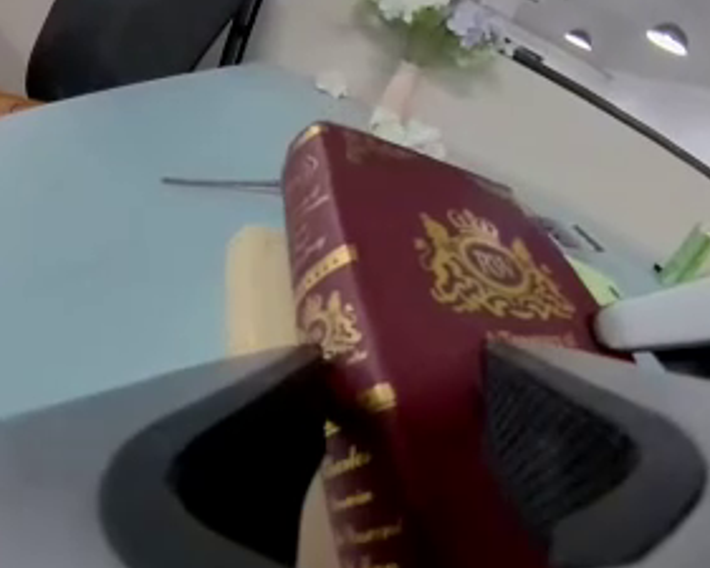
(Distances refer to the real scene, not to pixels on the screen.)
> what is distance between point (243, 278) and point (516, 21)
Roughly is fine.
701 cm
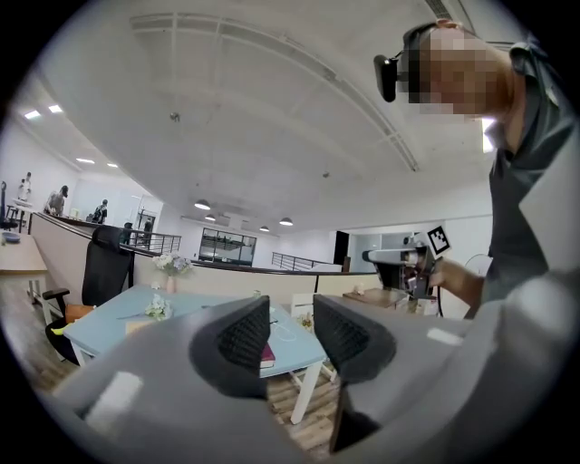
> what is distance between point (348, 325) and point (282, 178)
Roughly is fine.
420 cm
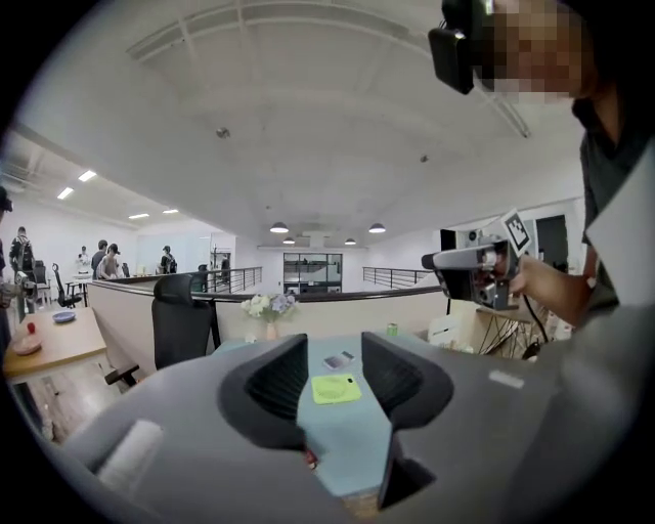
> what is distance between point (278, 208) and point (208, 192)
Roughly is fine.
255 cm
